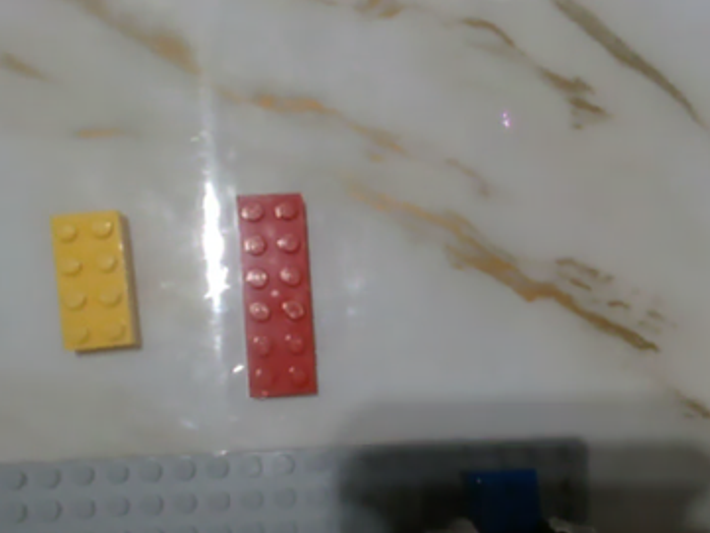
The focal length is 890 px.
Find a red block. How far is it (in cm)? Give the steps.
Location: (276, 296)
Edge pixels: (271, 196), (284, 396)
Size in pixels = √((284 − 271)² + (396 − 196)²) = 200 px
Actual size ≈ 4.8 cm
Distance = focal length × actual size ÷ size in pixels = 890 × 4.8 ÷ 200 = 21.4 cm
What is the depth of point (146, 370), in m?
0.218
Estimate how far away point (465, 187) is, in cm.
22.3
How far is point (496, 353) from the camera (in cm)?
22.3
